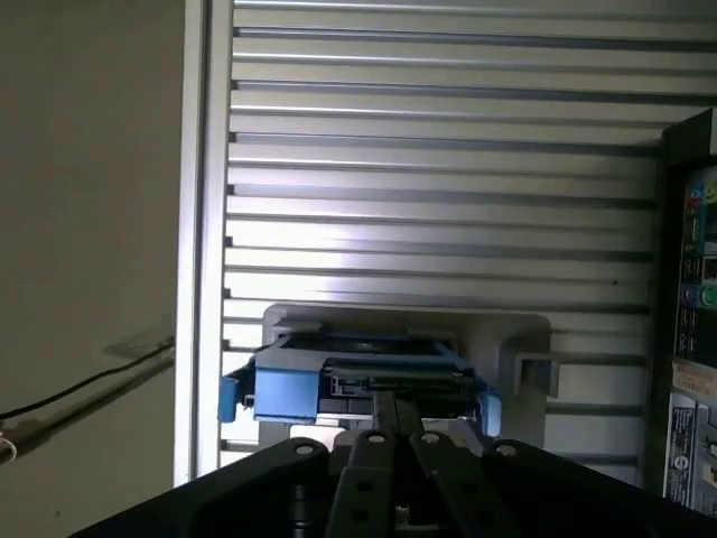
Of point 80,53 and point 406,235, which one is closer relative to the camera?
point 406,235

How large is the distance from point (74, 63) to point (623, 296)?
4.510 ft

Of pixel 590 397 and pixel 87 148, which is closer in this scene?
pixel 590 397

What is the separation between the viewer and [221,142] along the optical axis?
33.8 cm

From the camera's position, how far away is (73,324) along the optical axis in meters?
1.160

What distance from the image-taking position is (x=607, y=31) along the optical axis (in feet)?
1.078

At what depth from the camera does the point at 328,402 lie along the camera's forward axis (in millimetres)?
184

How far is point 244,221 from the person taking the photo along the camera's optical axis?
337mm

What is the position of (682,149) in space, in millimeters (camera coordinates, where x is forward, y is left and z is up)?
(295, -219, 85)

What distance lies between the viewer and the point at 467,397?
184 millimetres

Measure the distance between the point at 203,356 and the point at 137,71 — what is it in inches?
43.12

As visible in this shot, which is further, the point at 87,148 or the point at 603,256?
the point at 87,148

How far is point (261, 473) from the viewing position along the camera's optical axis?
95 millimetres

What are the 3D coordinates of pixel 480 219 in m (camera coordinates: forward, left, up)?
(0.333, -0.092, 0.042)

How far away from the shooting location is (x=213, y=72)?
0.338m

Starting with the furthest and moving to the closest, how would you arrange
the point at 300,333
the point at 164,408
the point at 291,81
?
the point at 164,408 → the point at 291,81 → the point at 300,333

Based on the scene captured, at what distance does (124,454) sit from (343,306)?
110.4cm

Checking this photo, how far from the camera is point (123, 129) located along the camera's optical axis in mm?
1145

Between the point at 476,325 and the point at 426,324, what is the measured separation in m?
0.038

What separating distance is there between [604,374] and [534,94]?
0.218 meters

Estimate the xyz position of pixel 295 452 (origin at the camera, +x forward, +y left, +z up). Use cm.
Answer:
(10.5, 1.5, -4.2)

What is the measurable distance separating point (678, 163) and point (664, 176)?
2.5 centimetres

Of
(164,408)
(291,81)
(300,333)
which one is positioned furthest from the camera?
(164,408)
